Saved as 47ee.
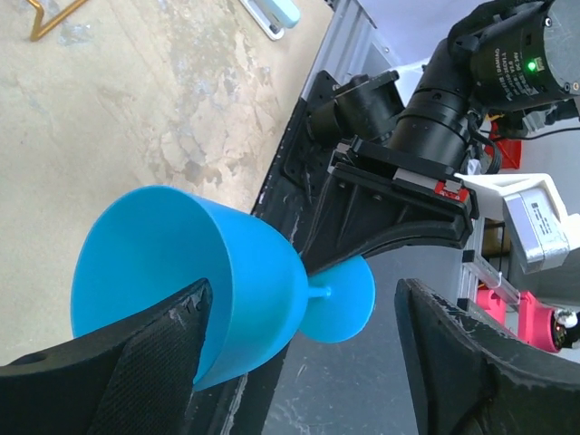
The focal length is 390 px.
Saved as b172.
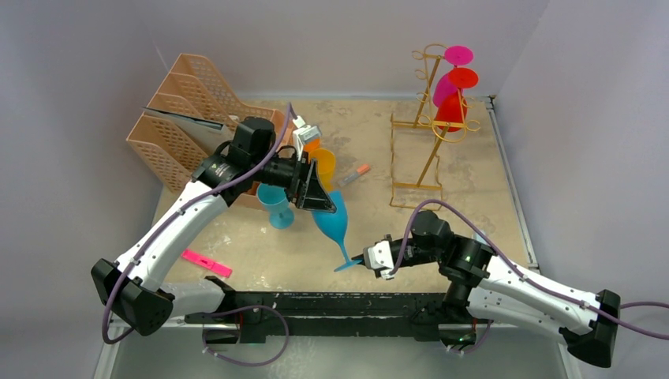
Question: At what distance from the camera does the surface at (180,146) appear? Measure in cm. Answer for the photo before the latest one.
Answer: 44.9cm.

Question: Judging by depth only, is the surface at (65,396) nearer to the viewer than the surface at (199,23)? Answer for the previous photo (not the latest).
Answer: Yes.

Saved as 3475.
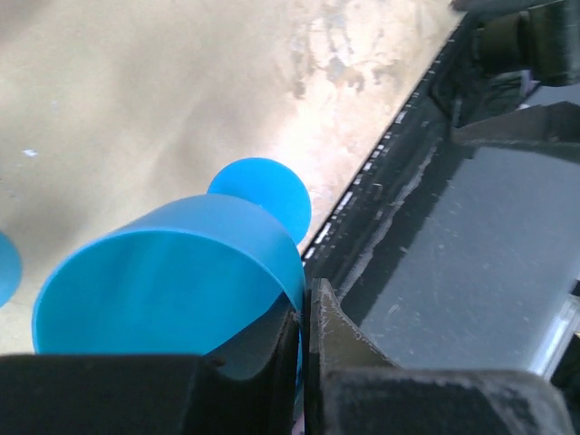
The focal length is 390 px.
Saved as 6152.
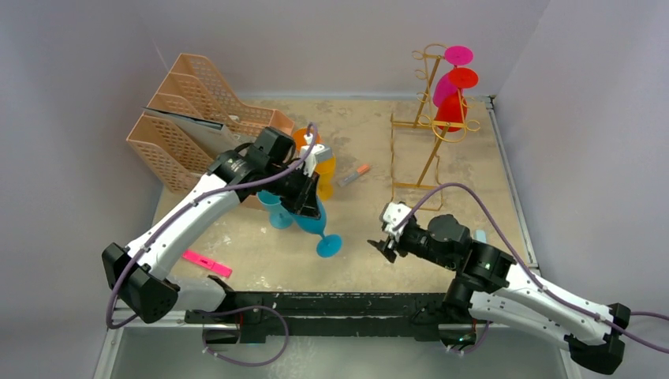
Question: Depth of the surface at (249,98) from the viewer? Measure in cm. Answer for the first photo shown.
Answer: 52.1cm.

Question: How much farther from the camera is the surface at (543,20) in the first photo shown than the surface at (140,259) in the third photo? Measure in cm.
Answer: 3.4cm.

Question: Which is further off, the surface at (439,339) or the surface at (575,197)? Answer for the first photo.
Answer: The surface at (575,197).

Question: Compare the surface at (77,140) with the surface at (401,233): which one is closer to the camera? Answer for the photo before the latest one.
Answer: The surface at (77,140).

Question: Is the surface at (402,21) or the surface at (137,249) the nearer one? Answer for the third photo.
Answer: The surface at (137,249).

